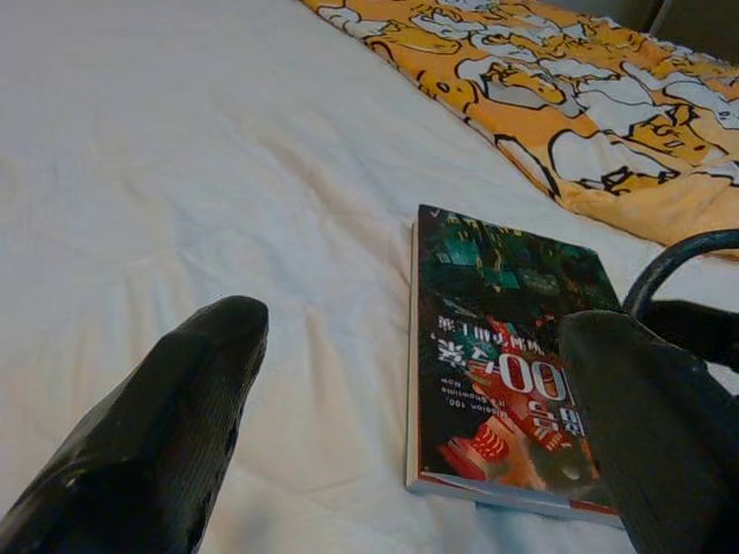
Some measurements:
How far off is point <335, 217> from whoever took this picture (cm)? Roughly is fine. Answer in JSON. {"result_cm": 35}
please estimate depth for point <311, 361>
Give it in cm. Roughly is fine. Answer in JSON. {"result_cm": 24}
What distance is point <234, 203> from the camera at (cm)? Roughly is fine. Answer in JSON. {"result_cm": 34}
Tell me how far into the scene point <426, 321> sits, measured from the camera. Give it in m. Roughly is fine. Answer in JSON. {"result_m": 0.26}
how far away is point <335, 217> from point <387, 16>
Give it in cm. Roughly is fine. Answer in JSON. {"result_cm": 63}
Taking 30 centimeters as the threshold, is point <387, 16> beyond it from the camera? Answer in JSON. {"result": true}
